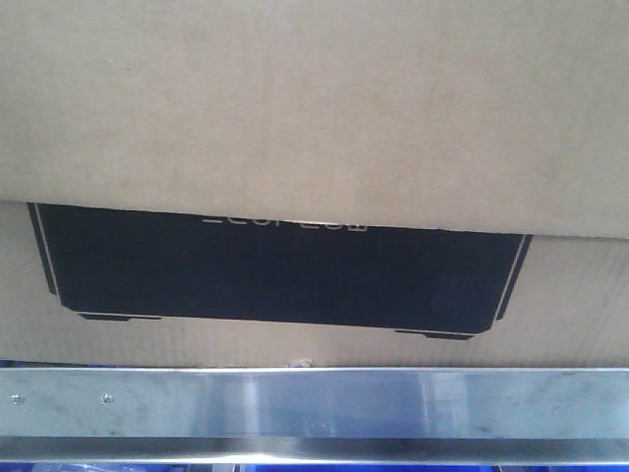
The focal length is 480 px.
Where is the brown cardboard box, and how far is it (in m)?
(153, 214), 0.242 m
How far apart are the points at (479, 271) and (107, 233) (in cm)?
19.6
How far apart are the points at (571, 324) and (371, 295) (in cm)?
11.9
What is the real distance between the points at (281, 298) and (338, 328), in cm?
3.9
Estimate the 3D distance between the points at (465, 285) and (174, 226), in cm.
15.9
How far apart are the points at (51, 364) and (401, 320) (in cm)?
21.4
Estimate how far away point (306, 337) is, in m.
0.285
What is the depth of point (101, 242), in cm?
25.1
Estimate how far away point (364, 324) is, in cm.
27.9
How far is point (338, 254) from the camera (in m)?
0.256
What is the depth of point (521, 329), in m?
0.281
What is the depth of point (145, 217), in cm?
24.3
